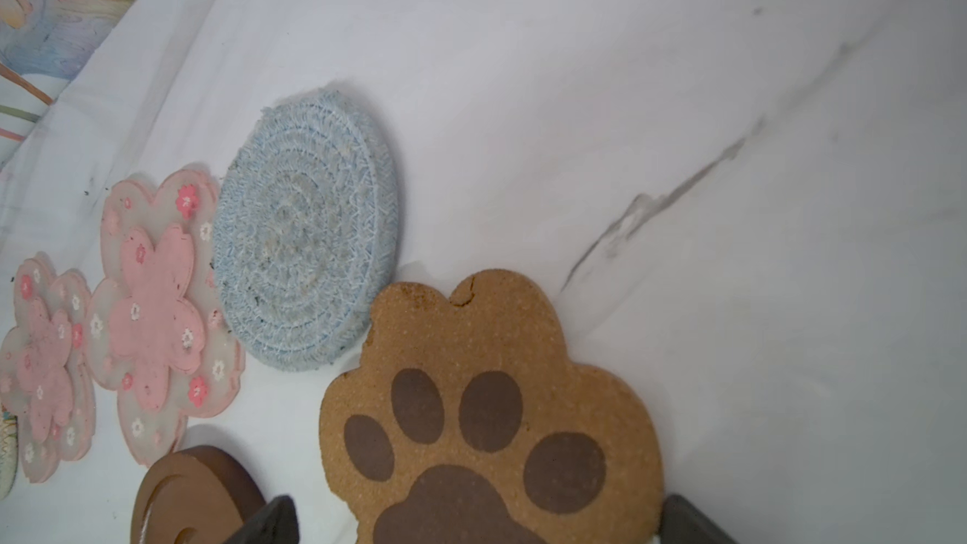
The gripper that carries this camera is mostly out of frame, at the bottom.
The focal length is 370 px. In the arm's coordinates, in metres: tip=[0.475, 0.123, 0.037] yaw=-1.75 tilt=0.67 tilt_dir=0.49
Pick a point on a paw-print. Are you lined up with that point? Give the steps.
Paw-print: at (491, 452)
Where the gripper would land if it went straight down: (497, 487)
Error right in the picture ≈ -0.002 m
Error up in the picture ≈ 0.009 m
Picture right, in the arm's axes = (cos(yaw), sin(yaw)) = (cos(-1.75), sin(-1.75)) = (-0.178, -0.984)
Picture up, in the arm's axes = (-sin(yaw), cos(yaw)) = (0.984, -0.178)
Move = error right × picture right + error up × picture up = -0.002 × (-0.178, -0.984) + 0.009 × (0.984, -0.178) = (0.009, 0.000) m
Goal = tip + move = (0.475, 0.123) + (0.009, 0.000) = (0.484, 0.123) m
Length of the move = √(0.009² + 0.000²) = 0.009 m
Lined up (within 0.02 m)? 0.009 < 0.02, so yes
